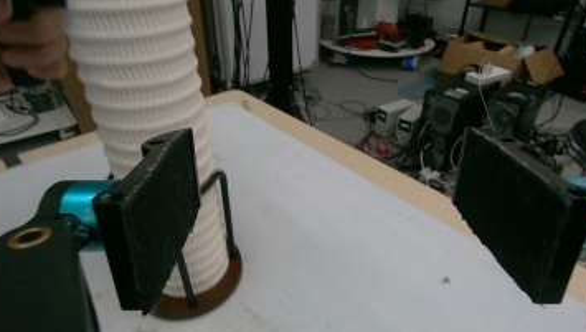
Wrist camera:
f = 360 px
**How far into the scene is the spot at pixel column 420, row 56, counting from the camera in metres? Number only.**
3.11

**I'd like the distance from the camera to the spot at pixel column 474, row 80. Measure in metres. Number only.**
1.61

**Which is closest to the camera between the spot at pixel column 406, row 75 and the spot at pixel column 368, row 159?**
spot at pixel column 368, row 159

**Say the depth of the spot at pixel column 302, row 23. Measure in metres. Number only.**
2.43

**how far away is the spot at pixel column 474, row 80 from the spot at pixel column 302, row 23
Measure in metres. Number only.**
1.25

